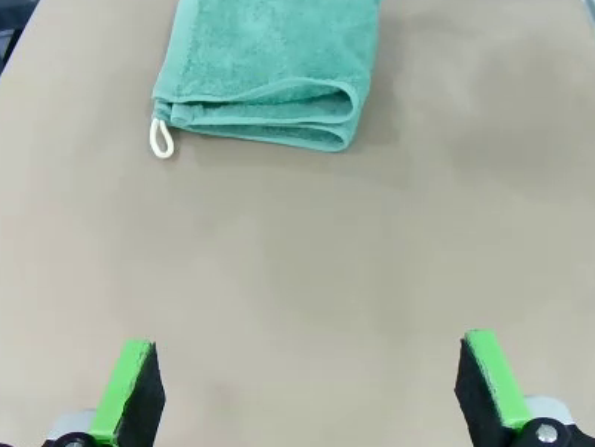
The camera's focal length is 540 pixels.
Does the towel @ (269, 58) sit beyond the 0.9 metres mark from the camera? Yes or no?
no
Does point (370, 441) sit beyond the 0.7 metres mark from the camera? Yes or no?
no
Does point (306, 45) sit beyond the 0.2 metres mark from the camera? Yes or no?
yes
Does point (390, 333) sit beyond the 0.6 metres mark from the camera? Yes or no?
no
